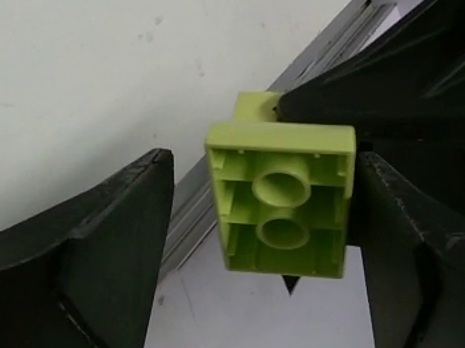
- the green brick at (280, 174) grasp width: 3.2 centimetres
